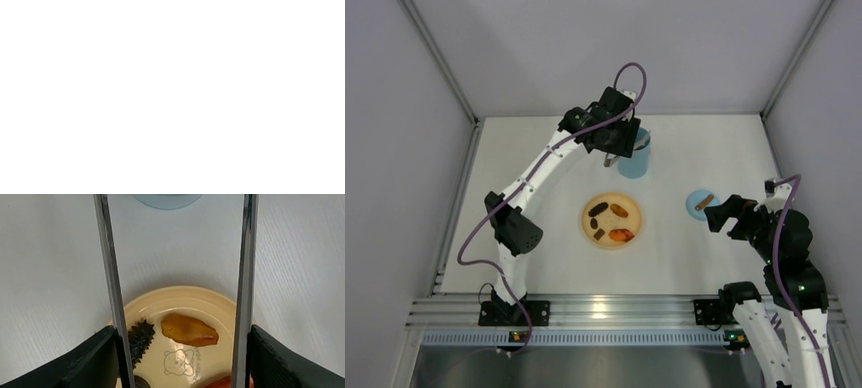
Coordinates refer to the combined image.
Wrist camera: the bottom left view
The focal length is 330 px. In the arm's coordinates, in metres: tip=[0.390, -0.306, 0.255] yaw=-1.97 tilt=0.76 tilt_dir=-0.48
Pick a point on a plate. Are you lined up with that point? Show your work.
Plate: at (192, 299)
Going straight down, the gripper lands at: (169, 286)
Gap right in the picture ≈ 0.027 m
Gap up in the picture ≈ -0.016 m
Picture right, in the arm's axes = (cos(yaw), sin(yaw)) = (cos(-1.97), sin(-1.97)) = (-0.389, -0.921)
Picture up, in the arm's axes = (-sin(yaw), cos(yaw)) = (0.921, -0.389)
Move = gap right * picture right + gap up * picture up = 0.027 * (-0.389, -0.921) + (-0.016) * (0.921, -0.389) = (-0.025, -0.019) m
New position = tip + move = (0.390, -0.306) + (-0.025, -0.019) = (0.365, -0.325) m
Distance to move = sqrt((-0.025)^2 + (-0.019)^2) = 0.031 m
Lined up (within 0.02 m)? 0.031 >= 0.02, so no
